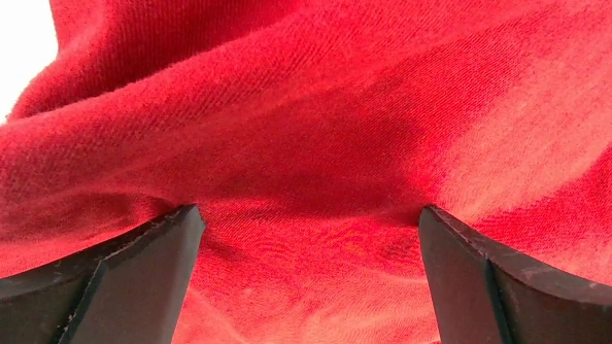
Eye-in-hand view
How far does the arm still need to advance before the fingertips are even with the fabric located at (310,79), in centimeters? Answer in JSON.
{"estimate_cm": 0.6}

